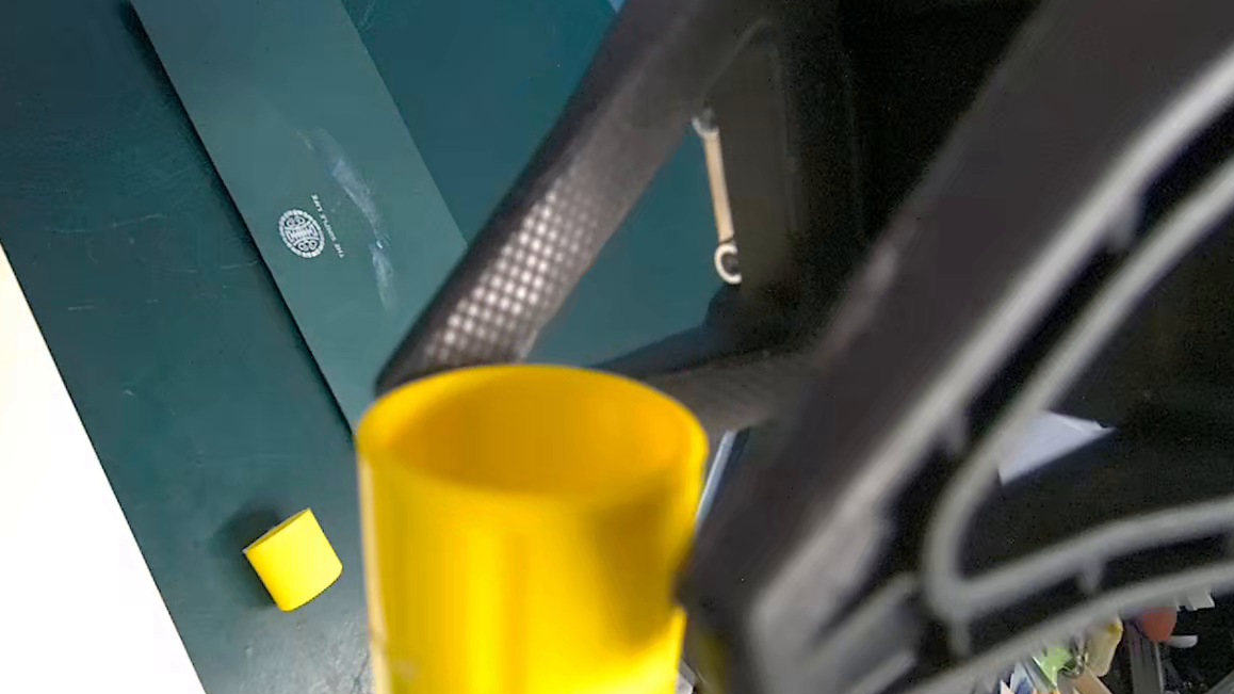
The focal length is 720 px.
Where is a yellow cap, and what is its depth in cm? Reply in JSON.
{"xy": [297, 566], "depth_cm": 24.8}
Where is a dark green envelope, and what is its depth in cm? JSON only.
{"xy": [262, 50], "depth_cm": 31.4}
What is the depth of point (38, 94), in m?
0.252
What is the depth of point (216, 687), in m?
0.238
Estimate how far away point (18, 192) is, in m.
0.239
